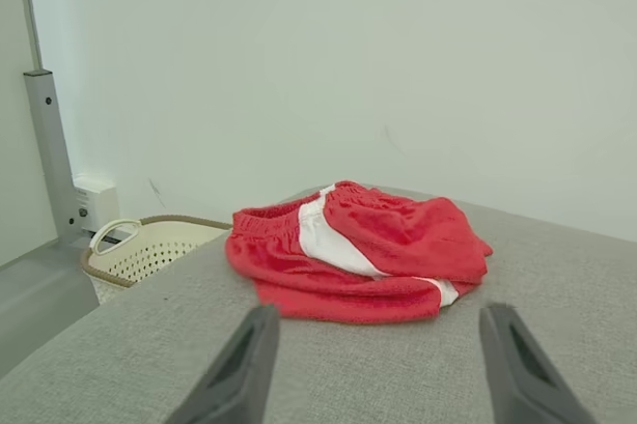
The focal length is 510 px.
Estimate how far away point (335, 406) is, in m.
0.269
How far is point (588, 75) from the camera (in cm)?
59.8
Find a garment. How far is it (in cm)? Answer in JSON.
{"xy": [361, 255], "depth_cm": 33.0}
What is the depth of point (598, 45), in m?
0.583
